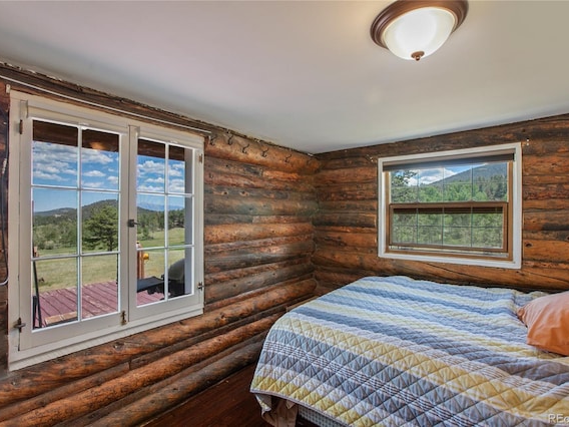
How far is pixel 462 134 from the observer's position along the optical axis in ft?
9.66

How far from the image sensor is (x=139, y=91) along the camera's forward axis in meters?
2.00

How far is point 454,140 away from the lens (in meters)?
3.00

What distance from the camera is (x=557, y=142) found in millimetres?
2467

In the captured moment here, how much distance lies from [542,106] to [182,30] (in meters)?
2.76

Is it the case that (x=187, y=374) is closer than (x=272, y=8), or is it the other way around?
(x=272, y=8)

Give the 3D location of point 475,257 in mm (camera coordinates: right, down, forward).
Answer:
(2031, 464, 2940)

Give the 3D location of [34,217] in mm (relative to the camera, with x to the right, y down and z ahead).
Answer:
(-1511, 22, 1758)

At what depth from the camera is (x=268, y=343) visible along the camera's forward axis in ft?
6.70

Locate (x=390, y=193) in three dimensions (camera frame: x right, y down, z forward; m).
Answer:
(1.36, -0.25, 3.58)

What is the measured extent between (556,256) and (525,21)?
2239 millimetres

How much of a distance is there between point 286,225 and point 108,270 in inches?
80.9

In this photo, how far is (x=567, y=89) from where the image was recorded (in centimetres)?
196

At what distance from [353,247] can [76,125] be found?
10.1ft

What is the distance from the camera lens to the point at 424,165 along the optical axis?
3257mm

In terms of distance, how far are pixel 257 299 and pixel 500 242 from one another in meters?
2.63

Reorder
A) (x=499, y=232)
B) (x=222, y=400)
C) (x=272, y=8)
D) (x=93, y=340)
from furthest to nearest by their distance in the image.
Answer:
1. (x=499, y=232)
2. (x=222, y=400)
3. (x=93, y=340)
4. (x=272, y=8)

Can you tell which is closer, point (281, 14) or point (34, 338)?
point (281, 14)

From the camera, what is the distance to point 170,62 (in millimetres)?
1626

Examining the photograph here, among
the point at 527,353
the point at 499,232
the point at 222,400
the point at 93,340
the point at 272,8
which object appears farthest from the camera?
the point at 499,232

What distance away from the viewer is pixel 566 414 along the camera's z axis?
1.16 metres

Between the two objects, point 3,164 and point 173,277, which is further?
point 173,277

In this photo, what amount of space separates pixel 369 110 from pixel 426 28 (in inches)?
45.1
